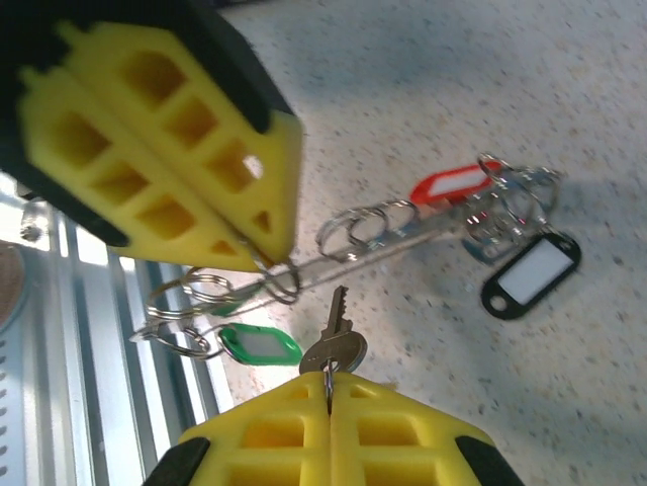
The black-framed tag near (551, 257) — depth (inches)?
7.0 in
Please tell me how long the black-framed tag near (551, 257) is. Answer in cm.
5.1 cm
